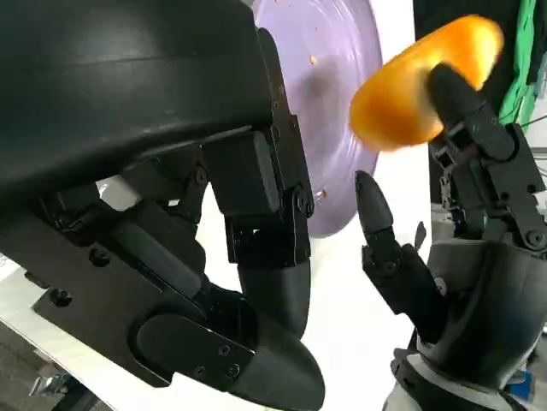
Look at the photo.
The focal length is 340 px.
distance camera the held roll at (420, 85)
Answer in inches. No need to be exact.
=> It's 7 inches away.
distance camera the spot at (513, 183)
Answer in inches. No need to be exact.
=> It's 6 inches away.
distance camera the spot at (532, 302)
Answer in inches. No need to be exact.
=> It's 5 inches away.
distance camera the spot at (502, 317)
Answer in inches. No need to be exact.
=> It's 5 inches away.
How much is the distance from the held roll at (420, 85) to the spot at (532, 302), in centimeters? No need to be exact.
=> roughly 12 centimeters
